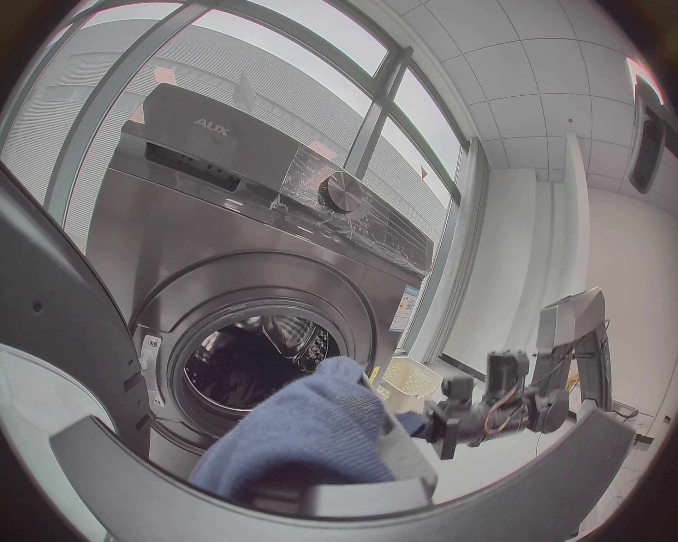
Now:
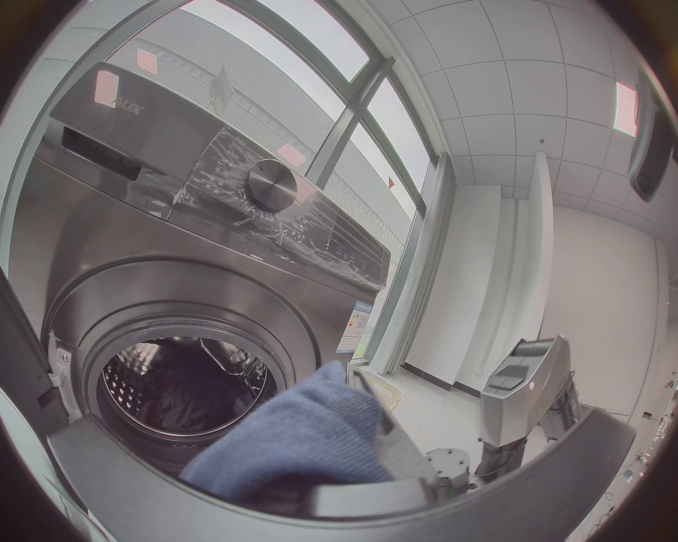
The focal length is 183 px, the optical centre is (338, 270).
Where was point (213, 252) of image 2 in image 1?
[301, 246]
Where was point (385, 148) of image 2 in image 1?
[414, 138]
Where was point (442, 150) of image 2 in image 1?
[472, 135]
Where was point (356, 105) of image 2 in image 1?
[382, 99]
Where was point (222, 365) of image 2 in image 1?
[279, 349]
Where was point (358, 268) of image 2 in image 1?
[408, 256]
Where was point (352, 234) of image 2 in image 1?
[402, 227]
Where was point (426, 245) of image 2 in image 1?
[462, 234]
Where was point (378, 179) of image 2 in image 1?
[411, 170]
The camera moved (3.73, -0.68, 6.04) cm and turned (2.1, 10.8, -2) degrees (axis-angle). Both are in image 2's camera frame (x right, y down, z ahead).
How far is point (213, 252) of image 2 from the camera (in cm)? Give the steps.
In image 1: (301, 246)
Lens distortion: too large to triangulate
Depth ≈ 16.8 cm
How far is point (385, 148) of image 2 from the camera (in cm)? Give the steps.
In image 1: (414, 138)
Lens distortion: too large to triangulate
Depth ≈ 142.2 cm
